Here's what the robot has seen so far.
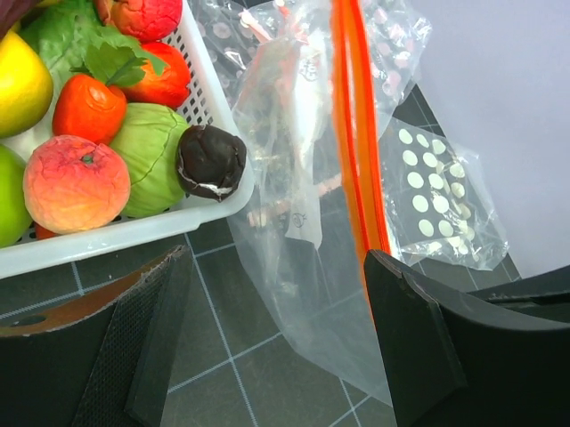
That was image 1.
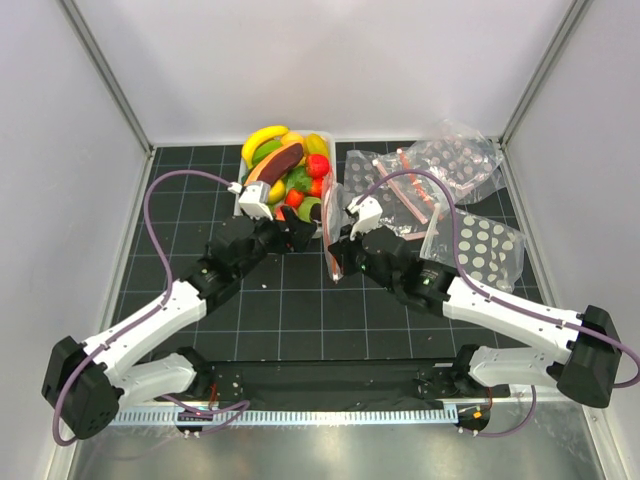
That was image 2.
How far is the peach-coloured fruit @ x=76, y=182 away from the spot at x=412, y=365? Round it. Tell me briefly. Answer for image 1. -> Around 8 in.
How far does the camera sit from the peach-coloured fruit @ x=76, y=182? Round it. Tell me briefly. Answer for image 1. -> I'd say 8 in.
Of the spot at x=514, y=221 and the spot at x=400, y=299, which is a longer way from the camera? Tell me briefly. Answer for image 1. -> The spot at x=514, y=221 is further away.
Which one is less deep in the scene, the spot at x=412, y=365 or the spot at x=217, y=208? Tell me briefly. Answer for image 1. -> the spot at x=412, y=365
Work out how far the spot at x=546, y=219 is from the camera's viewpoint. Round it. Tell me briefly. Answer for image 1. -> Close to 25 in.
